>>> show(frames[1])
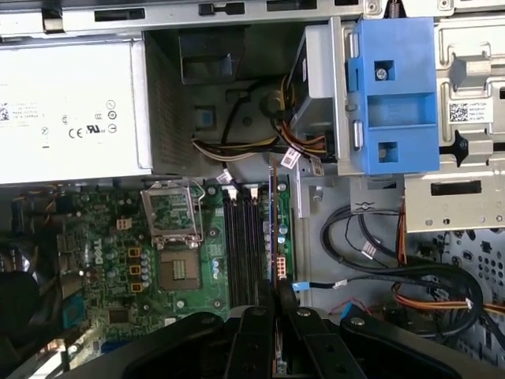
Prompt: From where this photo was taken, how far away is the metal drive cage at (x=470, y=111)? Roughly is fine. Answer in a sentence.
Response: The depth at the metal drive cage at (x=470, y=111) is 17 cm.

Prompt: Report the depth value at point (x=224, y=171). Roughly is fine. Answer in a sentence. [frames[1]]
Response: Point (x=224, y=171) sits 32 cm from the camera.

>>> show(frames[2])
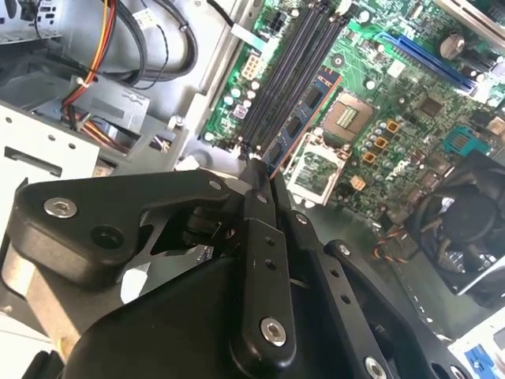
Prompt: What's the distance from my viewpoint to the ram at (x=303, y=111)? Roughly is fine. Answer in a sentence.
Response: In camera coordinates, the ram at (x=303, y=111) has a depth of 15 cm.

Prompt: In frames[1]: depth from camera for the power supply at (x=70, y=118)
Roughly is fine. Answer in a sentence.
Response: The image puts the power supply at (x=70, y=118) at a depth of 18 cm.

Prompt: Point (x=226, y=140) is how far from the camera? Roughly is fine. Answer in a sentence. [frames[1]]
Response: The camera is separated from point (x=226, y=140) by 33 cm.

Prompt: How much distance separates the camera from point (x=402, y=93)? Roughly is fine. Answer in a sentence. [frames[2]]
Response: From the lens, point (x=402, y=93) is about 30 cm away.

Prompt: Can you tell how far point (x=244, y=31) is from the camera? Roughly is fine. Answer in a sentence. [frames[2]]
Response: The depth at point (x=244, y=31) is 25 cm.

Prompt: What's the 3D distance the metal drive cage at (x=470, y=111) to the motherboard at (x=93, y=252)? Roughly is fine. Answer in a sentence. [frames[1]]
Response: The real-world distance between the metal drive cage at (x=470, y=111) and the motherboard at (x=93, y=252) is approximately 35 cm.

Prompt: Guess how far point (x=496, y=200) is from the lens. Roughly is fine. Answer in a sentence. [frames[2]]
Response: The camera sees point (x=496, y=200) at a depth of 24 cm.

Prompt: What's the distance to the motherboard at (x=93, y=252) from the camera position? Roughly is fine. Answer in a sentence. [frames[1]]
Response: The distance between the camera and the motherboard at (x=93, y=252) comes out to 33 cm.

